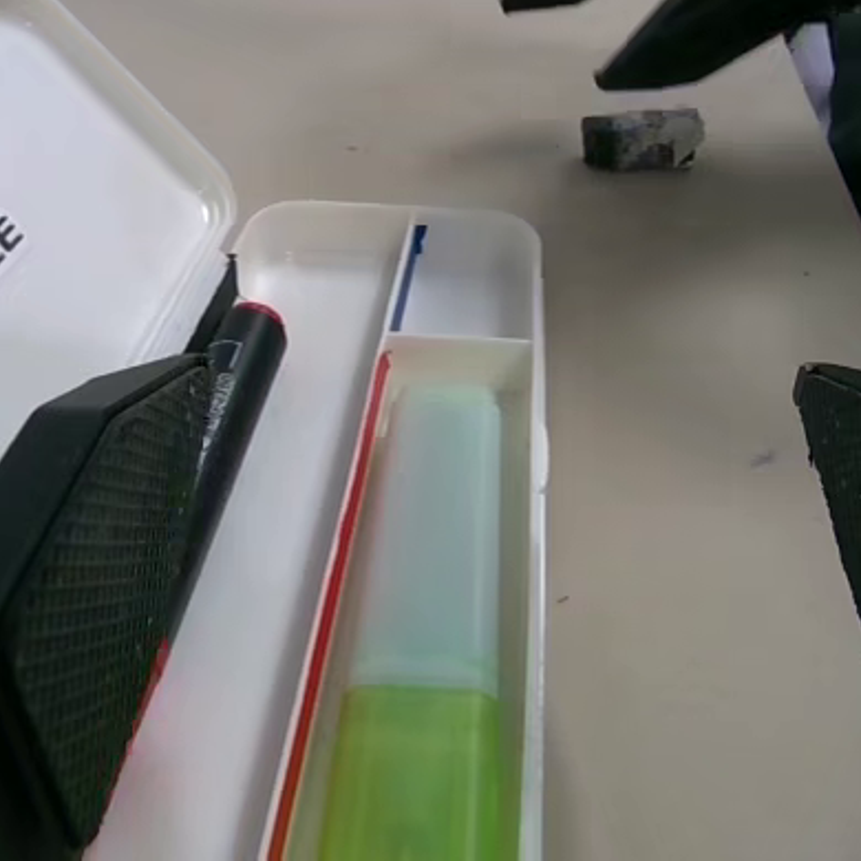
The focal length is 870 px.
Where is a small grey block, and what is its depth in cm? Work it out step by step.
Location: (639, 137)
Edges: (581, 140), (703, 140)
Apparent size = 703 - 581 = 122 px
Physical size ≈ 4.1 cm
Distance = focal length * physical size / apparent size = 870 * 4.1 / 122 = 29.2 cm
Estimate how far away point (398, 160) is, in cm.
30.0
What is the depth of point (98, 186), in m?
0.205
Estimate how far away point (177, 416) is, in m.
0.091
